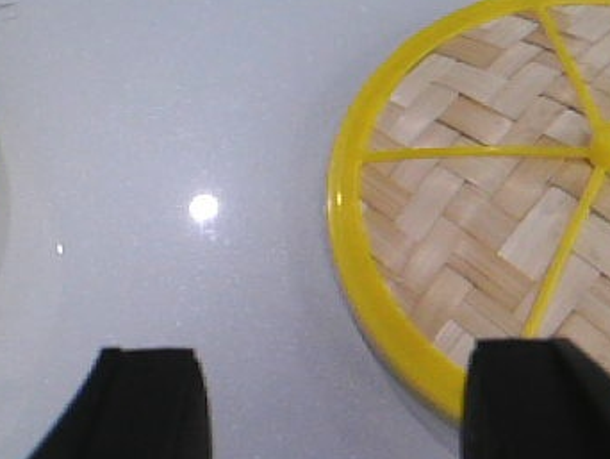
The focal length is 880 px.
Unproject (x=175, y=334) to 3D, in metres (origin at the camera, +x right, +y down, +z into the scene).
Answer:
(-0.053, 0.043, 0.365)

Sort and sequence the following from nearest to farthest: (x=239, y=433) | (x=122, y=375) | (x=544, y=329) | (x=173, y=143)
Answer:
(x=122, y=375) < (x=544, y=329) < (x=239, y=433) < (x=173, y=143)

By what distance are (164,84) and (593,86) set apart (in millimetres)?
201

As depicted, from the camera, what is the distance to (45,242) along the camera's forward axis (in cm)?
39.2

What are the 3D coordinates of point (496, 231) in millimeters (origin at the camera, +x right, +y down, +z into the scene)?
(73, 1, 336)

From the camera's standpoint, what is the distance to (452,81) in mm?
378

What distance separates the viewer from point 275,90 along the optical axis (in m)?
0.421

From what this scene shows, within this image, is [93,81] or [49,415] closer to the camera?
[49,415]

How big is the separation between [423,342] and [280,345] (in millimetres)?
62

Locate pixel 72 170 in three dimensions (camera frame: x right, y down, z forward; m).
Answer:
(-0.108, -0.028, 0.410)

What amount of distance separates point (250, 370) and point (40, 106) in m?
0.177

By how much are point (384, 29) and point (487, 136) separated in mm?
105

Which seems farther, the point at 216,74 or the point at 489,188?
the point at 216,74

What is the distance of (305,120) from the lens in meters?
0.410

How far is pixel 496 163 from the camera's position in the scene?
0.348 meters

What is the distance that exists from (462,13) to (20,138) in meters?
0.219

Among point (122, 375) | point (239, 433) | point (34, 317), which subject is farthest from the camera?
point (34, 317)

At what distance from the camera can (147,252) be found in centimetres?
38.5

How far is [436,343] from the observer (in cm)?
32.6

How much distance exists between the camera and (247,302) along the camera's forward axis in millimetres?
369

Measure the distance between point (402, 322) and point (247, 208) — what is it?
0.315 feet

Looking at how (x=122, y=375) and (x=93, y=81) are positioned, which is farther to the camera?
(x=93, y=81)

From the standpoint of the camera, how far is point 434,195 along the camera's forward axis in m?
0.351
